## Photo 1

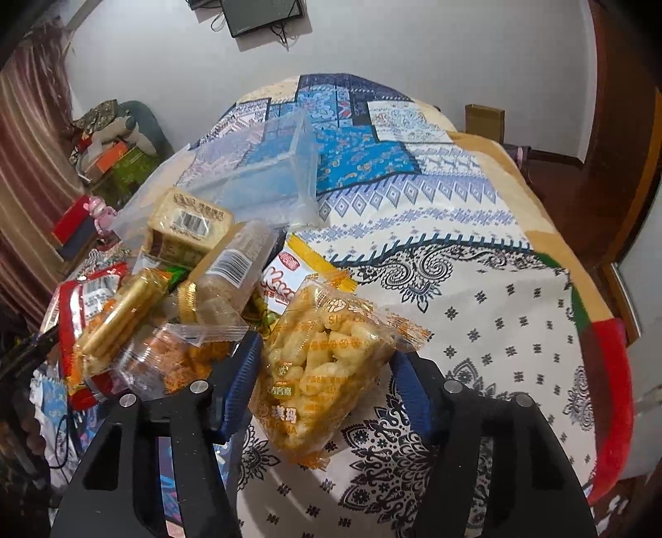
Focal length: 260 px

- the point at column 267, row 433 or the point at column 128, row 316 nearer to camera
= point at column 267, row 433
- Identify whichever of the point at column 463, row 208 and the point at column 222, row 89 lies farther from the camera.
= point at column 222, row 89
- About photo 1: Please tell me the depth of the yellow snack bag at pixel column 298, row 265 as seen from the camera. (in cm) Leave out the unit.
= 16.2
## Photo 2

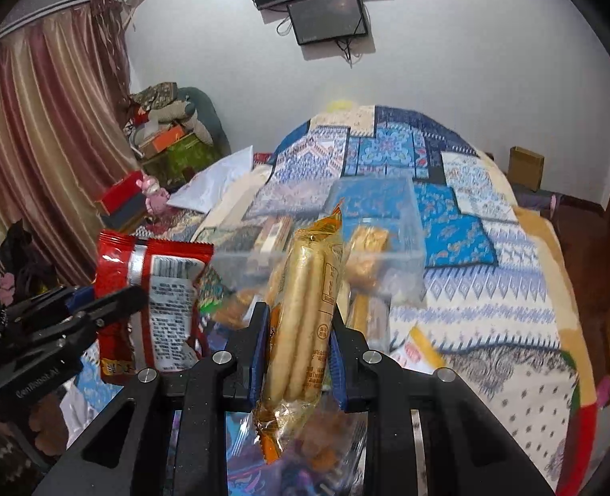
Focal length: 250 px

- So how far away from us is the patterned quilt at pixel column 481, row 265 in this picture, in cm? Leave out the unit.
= 24.3
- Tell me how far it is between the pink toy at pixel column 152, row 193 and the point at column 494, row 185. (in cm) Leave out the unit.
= 124.6
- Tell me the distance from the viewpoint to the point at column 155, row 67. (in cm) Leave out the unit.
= 134.2
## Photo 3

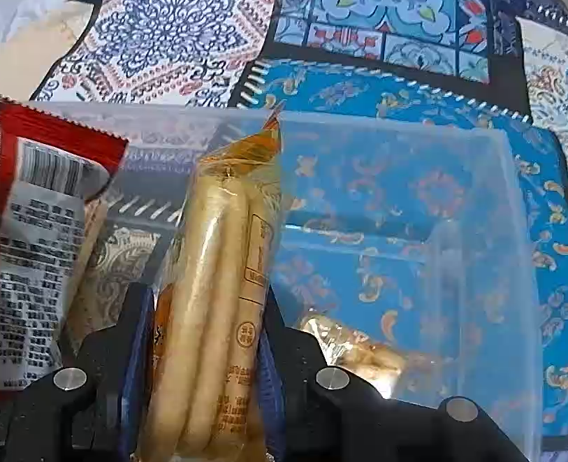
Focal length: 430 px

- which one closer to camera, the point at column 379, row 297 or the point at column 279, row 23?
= point at column 379, row 297
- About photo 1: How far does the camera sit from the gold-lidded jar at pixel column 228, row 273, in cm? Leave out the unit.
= 14.4
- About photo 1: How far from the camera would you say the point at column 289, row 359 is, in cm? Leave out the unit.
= 10.3
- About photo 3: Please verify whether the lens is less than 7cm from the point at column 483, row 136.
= no
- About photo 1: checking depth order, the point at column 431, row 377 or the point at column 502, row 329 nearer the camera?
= point at column 431, row 377
